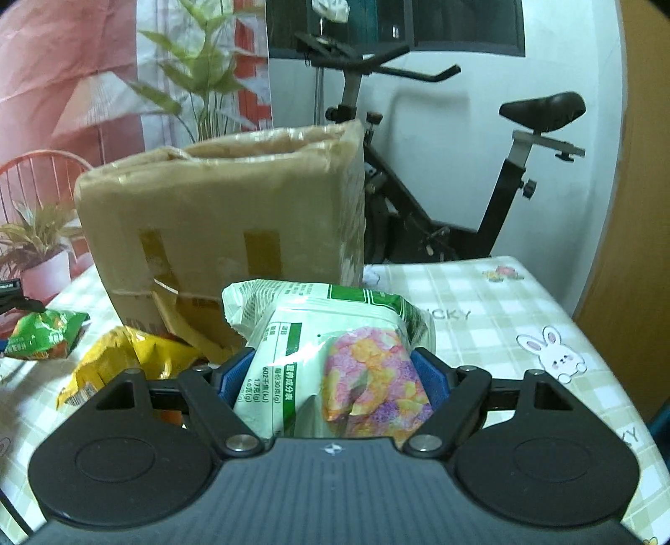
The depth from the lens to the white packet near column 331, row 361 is 10.6 cm.
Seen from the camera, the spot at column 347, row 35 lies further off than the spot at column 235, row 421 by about 111.8 cm.
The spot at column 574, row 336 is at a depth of 32.8 cm.
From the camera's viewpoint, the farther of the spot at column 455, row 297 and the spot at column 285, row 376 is the spot at column 455, row 297.
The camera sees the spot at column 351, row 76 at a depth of 87.2 cm.
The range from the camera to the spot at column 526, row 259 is 100.2 cm.
